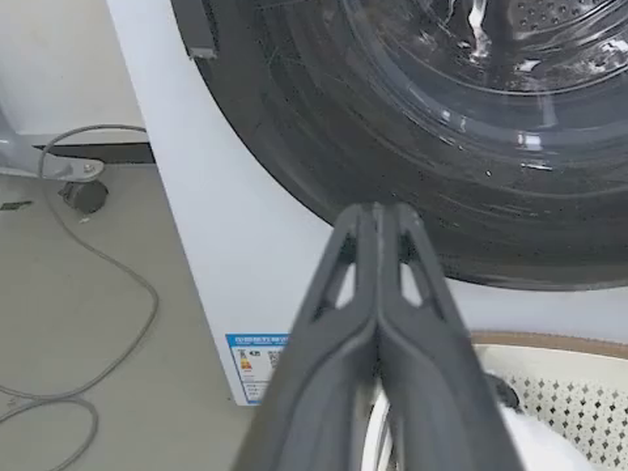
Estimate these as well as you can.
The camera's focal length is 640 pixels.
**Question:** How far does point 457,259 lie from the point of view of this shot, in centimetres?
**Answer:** 46.9cm or so.

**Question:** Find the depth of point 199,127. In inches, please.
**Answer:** Roughly 18.8in from the viewpoint.

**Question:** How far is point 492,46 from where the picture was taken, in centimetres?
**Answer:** I'd say 44.5cm.

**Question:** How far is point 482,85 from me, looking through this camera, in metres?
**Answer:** Looks like 0.460m.

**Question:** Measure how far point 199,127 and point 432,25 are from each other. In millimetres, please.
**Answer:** Around 185mm, point to point.

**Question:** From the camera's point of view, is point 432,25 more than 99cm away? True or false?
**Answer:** false

